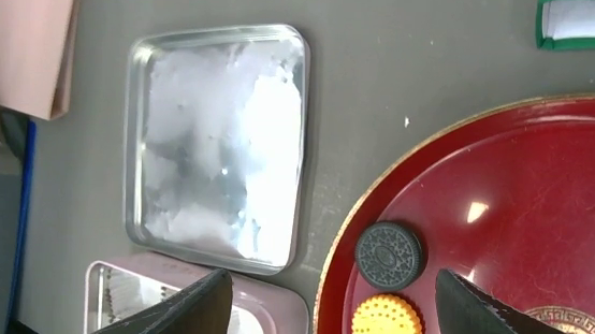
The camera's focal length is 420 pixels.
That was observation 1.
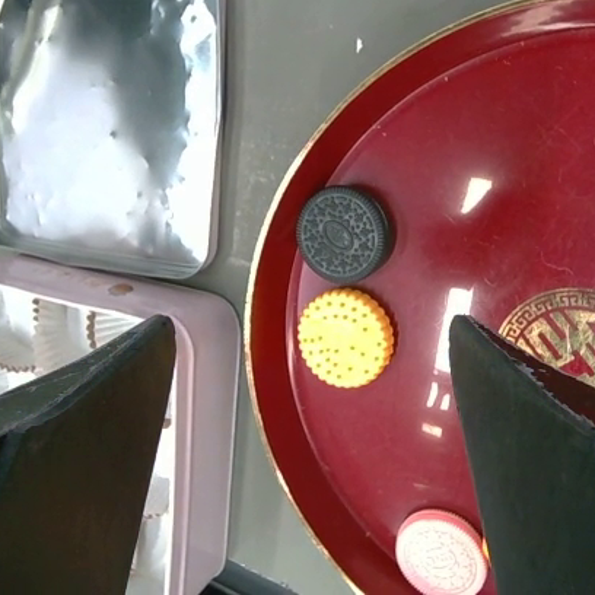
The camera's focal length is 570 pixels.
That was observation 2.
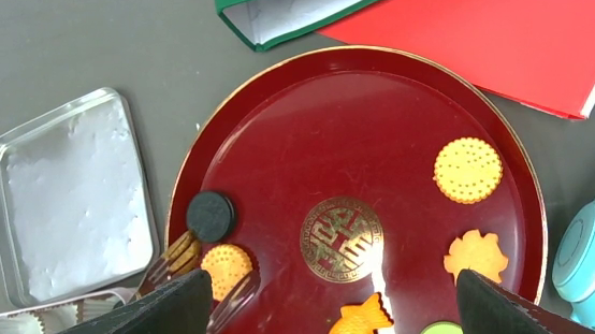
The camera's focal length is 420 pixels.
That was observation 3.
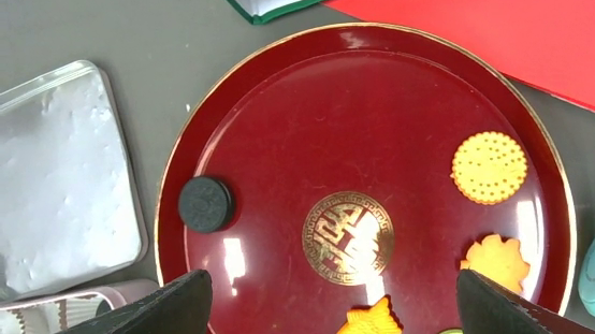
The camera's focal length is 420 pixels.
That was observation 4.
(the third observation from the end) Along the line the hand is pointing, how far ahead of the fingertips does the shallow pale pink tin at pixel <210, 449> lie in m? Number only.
0.032
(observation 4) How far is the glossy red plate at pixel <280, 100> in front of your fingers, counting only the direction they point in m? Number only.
0.201
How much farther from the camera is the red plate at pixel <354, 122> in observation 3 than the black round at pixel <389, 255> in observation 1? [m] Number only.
0.074
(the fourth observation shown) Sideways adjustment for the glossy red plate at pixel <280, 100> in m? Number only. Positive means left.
0.045
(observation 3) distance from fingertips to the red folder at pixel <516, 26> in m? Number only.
0.250
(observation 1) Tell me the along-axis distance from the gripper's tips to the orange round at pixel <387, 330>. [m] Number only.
0.042
